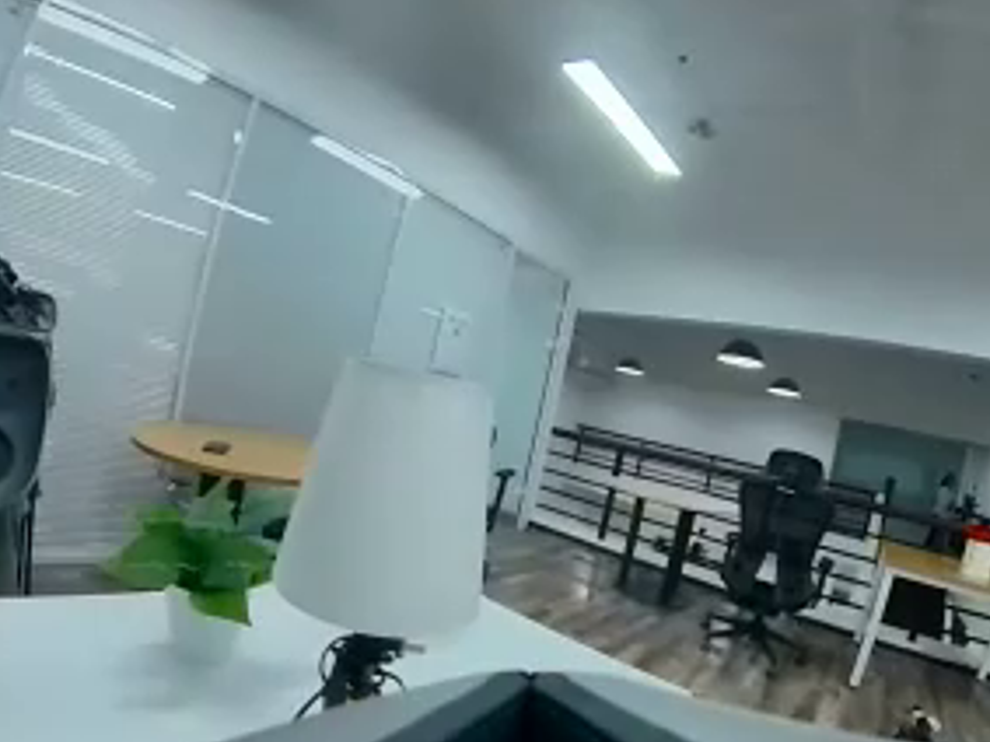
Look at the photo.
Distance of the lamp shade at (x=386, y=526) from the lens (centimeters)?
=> 32.3 cm.
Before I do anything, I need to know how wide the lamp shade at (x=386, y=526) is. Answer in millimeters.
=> 123 mm.
